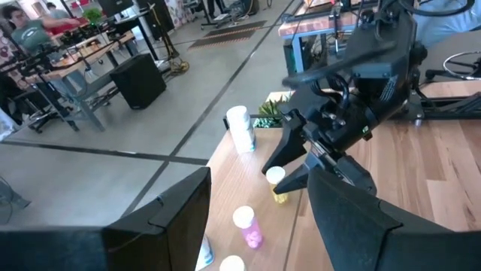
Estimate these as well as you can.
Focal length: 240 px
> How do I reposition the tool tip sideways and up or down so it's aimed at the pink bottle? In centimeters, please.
Left 0.8 cm, then down 13.9 cm.
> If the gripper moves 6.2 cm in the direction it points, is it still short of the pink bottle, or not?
Yes.
